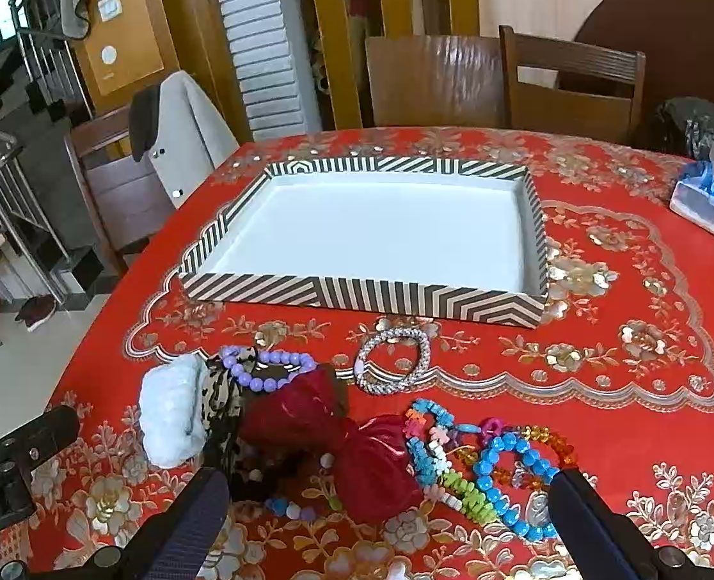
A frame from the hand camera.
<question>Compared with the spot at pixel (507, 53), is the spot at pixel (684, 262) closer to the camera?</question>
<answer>yes</answer>
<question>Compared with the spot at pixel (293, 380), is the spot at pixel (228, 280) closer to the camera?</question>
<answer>no</answer>
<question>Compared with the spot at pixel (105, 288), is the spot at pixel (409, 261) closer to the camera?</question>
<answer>yes</answer>
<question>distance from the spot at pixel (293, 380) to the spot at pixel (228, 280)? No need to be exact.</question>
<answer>0.14 m</answer>
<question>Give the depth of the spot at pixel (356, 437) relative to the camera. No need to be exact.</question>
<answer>0.22 m</answer>
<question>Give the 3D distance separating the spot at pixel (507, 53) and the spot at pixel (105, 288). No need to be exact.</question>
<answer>2.08 m</answer>
